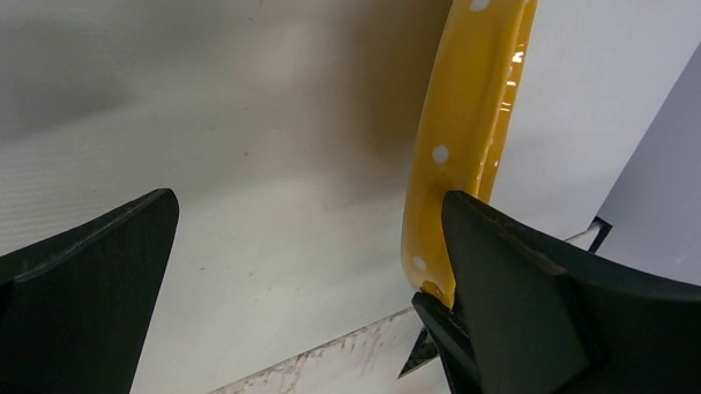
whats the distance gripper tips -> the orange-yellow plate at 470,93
0.067 metres
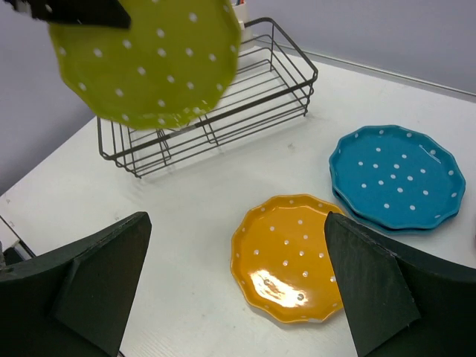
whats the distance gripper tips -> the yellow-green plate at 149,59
0.244 metres
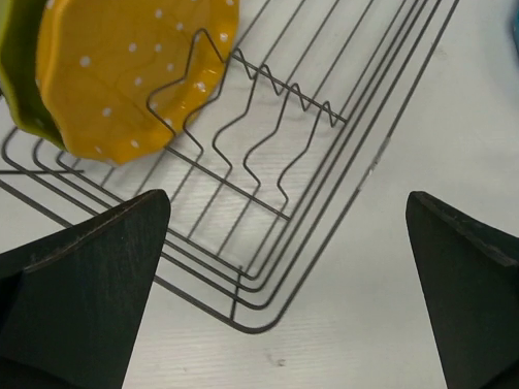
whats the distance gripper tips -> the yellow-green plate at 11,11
0.192 metres
